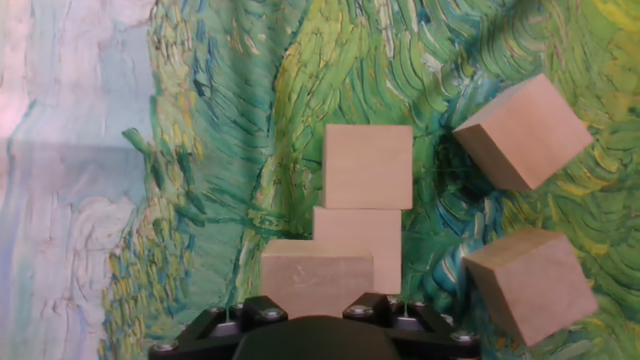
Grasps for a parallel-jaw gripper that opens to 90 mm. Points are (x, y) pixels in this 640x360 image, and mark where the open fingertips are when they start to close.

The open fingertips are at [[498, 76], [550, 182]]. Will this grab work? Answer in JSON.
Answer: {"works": true}

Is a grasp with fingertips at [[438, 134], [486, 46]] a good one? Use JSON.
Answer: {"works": false, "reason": "slips"}

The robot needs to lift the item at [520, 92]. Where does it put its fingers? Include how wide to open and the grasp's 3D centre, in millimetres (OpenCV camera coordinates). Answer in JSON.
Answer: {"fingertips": [[485, 88], [549, 183]], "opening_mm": 87, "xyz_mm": [148, -31, 346]}

